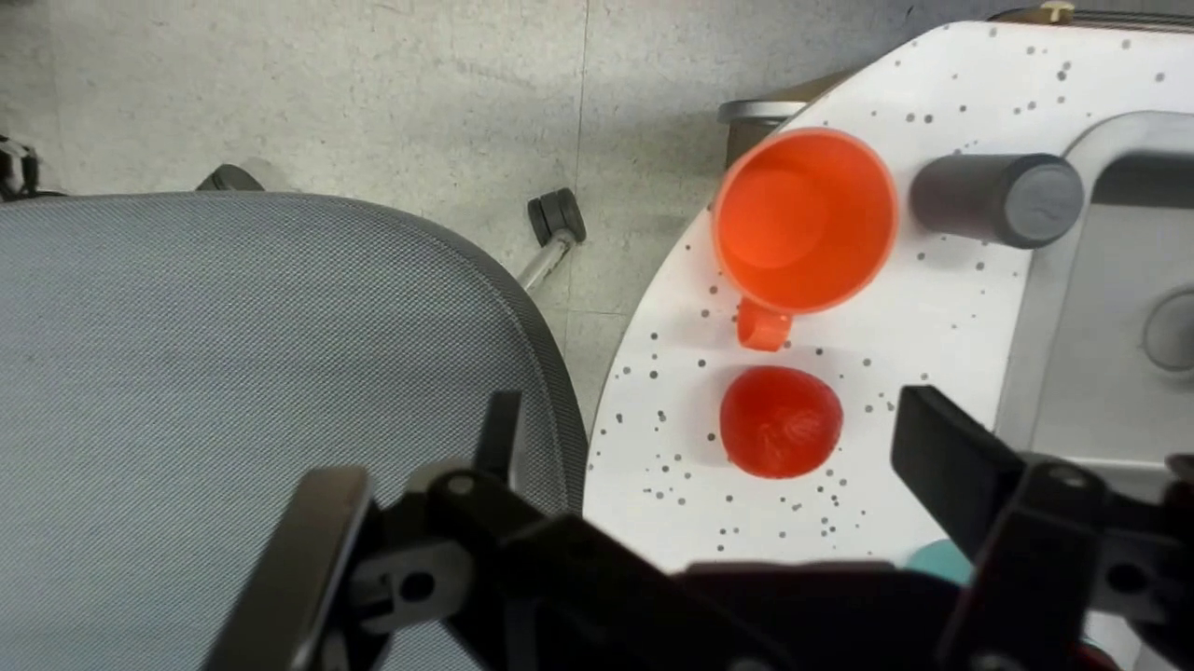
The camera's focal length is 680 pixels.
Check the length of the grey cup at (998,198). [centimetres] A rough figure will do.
Around 6 centimetres, longest side.
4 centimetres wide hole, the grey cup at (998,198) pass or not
yes
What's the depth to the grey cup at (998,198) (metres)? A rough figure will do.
Around 0.20 metres.
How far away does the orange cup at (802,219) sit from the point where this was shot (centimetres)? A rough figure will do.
Close to 25 centimetres.
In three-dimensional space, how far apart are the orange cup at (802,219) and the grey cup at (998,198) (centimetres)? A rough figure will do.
Around 7 centimetres.
